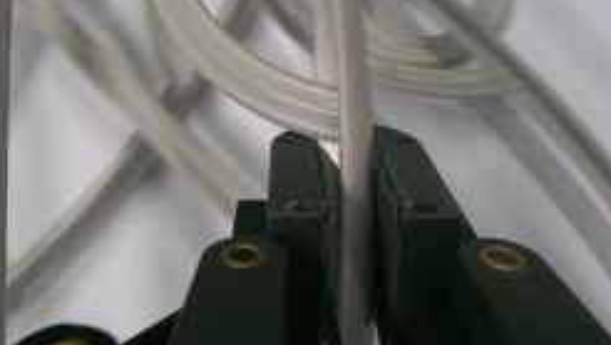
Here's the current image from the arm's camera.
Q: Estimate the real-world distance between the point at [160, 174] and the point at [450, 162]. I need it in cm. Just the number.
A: 10.0
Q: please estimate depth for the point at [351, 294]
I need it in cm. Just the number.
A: 8.2
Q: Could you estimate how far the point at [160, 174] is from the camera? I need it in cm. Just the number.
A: 19.1
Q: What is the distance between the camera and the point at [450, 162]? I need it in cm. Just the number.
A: 18.0
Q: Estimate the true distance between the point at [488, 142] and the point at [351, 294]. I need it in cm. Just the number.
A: 11.5
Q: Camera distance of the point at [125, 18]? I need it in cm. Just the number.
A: 21.2
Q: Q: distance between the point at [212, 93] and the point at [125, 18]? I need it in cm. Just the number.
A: 5.3
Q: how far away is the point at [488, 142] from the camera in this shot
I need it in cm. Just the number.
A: 18.0
